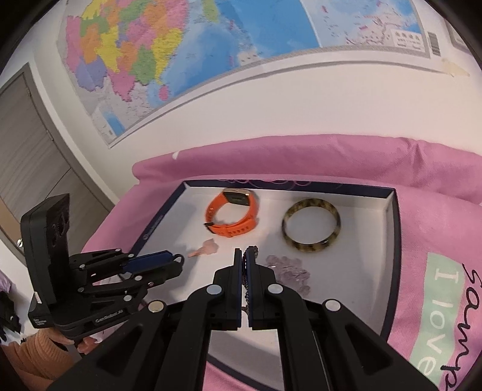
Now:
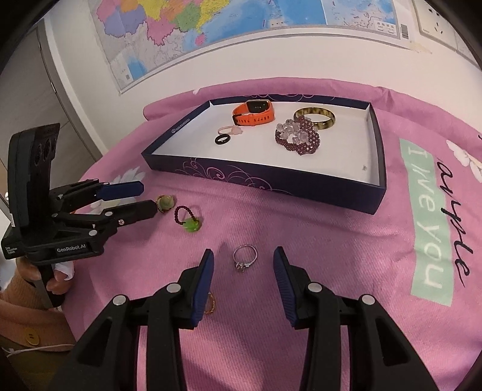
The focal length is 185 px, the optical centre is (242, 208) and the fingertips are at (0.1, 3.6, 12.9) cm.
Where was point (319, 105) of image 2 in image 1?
[319, 195]
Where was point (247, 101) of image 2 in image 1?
[223, 191]
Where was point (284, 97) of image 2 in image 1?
[270, 185]
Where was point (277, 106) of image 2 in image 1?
[264, 194]
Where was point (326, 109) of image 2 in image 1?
[329, 202]
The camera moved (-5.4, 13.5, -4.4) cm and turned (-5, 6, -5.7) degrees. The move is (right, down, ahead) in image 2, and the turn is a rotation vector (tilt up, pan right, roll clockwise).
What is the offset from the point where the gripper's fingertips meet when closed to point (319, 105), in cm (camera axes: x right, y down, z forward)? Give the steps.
In image 1: (319, 195)
Lens distortion: too large to triangulate
Depth by eye ~ 23.3 cm
Right of the camera ~ 11.8 cm
Down from the camera ~ -15.6 cm
From the fingertips = (right, down, depth) - fingertips = (11.8, -15.6, 23.3) - (0.1, 3.6, 12.9) = (11.7, -19.2, 10.4) cm
If I closed now, would that point be between the fingertips? no
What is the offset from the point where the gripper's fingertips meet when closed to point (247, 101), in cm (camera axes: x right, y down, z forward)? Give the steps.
In image 1: (223, 191)
Lens distortion: too large to triangulate
Depth by eye ~ 27.6 cm
Right of the camera ~ 0.9 cm
Down from the camera ~ -18.1 cm
From the fingertips = (right, down, depth) - fingertips = (0.9, -18.1, 27.6) - (0.1, 3.6, 12.9) = (0.8, -21.7, 14.7) cm
If I closed now, would that point be between the fingertips? no
